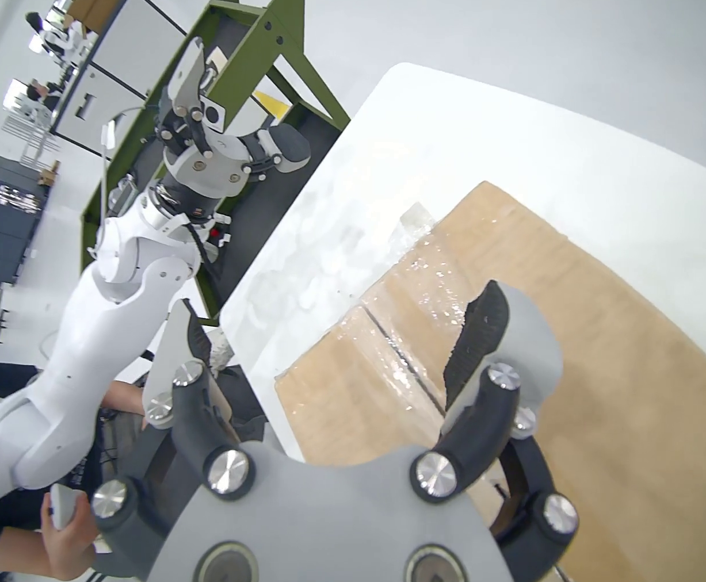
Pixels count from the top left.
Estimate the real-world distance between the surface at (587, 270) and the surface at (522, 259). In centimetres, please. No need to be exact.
3 cm
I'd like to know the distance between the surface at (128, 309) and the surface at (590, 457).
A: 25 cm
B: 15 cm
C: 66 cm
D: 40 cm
D: 40 cm
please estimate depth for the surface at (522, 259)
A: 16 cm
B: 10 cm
A: 16 cm
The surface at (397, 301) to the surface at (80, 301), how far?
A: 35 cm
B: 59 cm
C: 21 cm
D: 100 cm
A: 35 cm
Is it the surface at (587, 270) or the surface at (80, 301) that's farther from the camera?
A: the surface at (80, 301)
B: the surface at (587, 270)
A: the surface at (80, 301)
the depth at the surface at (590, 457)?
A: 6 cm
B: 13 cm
B: 13 cm
